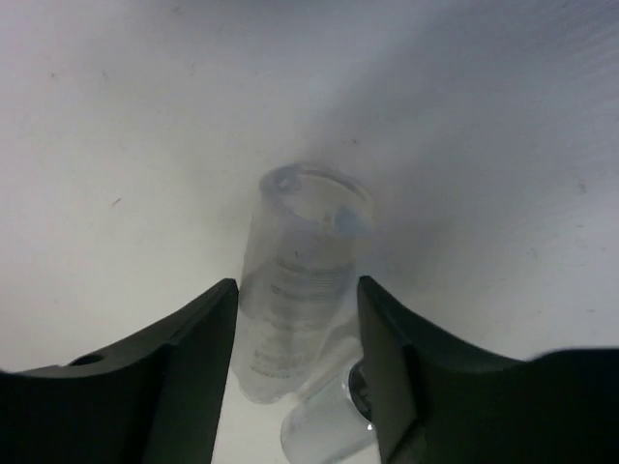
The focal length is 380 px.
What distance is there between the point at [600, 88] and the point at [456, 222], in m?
Roughly 0.054 metres.
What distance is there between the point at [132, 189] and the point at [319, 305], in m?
Roughly 0.113 metres.
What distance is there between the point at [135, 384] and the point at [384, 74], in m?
Roughly 0.105 metres.
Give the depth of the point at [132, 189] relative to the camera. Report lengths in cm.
Roughly 19.2 centimetres.
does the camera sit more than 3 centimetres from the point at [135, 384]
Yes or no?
Yes.
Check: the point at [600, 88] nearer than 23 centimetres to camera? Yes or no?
Yes.
